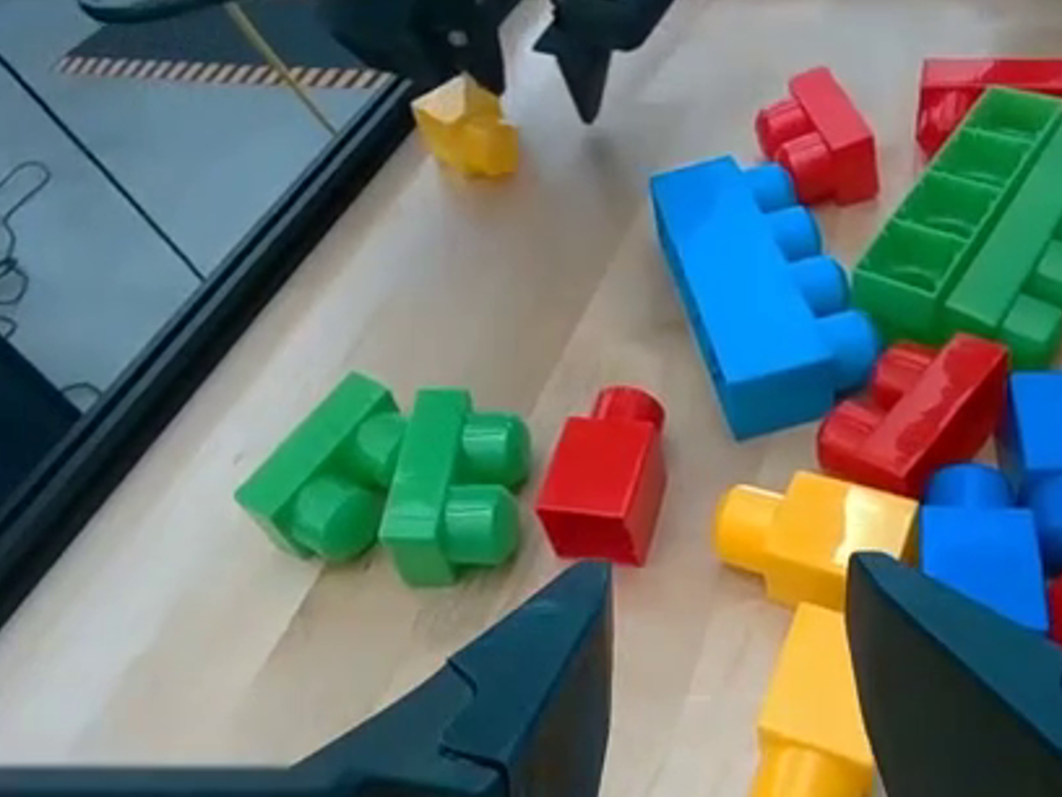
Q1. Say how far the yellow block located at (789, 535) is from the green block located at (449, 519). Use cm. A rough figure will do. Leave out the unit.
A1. 11

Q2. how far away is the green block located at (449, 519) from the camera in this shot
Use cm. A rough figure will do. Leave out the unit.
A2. 28

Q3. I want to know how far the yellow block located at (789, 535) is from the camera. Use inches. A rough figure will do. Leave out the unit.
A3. 10

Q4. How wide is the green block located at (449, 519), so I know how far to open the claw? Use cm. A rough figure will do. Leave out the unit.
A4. 4

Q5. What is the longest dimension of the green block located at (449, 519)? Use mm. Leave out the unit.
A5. 62

